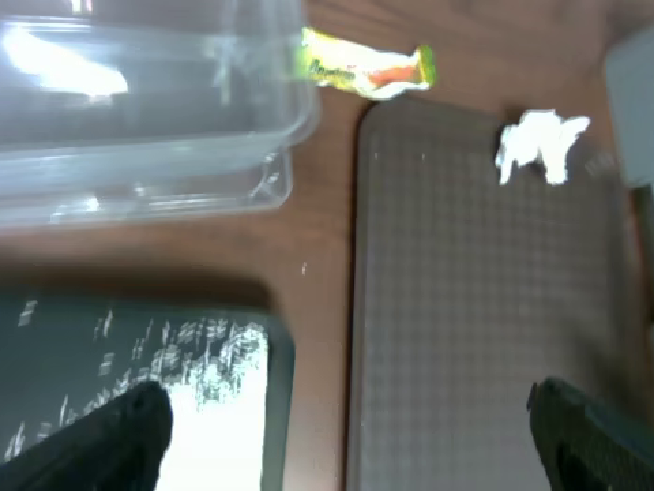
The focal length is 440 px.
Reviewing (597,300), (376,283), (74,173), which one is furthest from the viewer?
(597,300)

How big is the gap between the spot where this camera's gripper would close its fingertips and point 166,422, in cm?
4.1

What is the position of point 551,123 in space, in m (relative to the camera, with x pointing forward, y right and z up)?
(0.394, 0.205, 0.112)

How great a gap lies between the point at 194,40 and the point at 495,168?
0.289m

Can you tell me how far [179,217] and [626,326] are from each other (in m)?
0.439

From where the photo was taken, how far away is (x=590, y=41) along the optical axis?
0.494m

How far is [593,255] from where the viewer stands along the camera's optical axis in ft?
1.434

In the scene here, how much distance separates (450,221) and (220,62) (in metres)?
0.235

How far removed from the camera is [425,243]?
0.382 meters

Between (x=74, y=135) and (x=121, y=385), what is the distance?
17.4 cm

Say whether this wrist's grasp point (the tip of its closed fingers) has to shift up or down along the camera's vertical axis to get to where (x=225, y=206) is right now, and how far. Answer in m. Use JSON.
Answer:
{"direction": "up", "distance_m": 0.063}

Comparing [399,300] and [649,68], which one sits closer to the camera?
[399,300]

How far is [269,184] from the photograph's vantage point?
0.347m

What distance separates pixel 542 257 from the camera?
0.417 meters

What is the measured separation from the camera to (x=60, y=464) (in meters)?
0.068

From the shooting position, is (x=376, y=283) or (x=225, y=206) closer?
(x=225, y=206)

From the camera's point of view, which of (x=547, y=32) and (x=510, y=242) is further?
(x=547, y=32)

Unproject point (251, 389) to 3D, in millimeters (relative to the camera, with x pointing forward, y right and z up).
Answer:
(320, -54, -103)

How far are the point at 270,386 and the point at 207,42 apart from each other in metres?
0.271

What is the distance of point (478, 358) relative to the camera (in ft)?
1.238

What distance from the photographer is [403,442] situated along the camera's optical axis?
1.132 ft

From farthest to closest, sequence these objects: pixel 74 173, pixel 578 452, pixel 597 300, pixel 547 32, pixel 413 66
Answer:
pixel 547 32 > pixel 597 300 > pixel 413 66 > pixel 74 173 > pixel 578 452

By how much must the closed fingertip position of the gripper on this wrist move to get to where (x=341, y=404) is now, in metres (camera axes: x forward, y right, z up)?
(0.242, 0.008, -0.087)

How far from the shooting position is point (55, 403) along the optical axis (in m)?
0.285

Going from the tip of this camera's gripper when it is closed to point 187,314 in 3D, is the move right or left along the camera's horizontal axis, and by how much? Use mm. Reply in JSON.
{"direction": "left", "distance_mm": 102}

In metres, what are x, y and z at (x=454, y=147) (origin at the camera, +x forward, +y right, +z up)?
(0.409, 0.120, 0.091)

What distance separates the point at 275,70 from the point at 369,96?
0.416 ft
